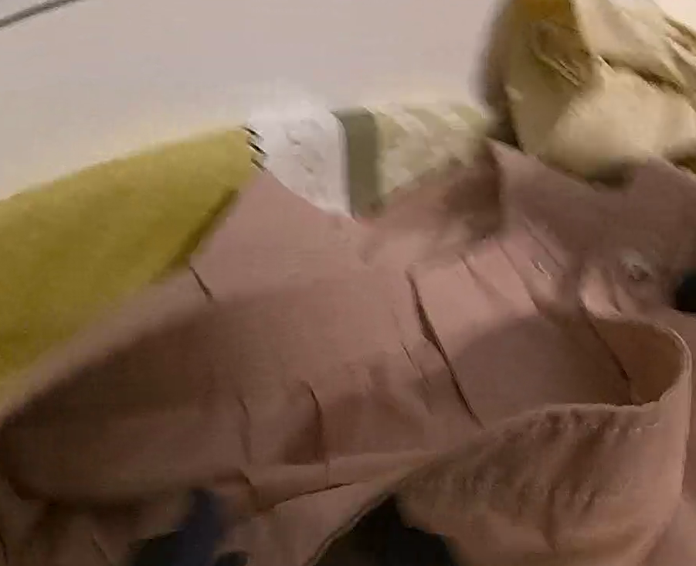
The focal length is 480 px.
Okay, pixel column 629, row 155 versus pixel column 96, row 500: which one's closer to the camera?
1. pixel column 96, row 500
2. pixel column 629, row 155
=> 1.
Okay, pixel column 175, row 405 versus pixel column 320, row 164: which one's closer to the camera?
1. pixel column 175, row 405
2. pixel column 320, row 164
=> 1.
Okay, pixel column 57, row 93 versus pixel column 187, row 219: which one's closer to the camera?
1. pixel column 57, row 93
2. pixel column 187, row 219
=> 1.
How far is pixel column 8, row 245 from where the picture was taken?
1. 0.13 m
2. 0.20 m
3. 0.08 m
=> 2.
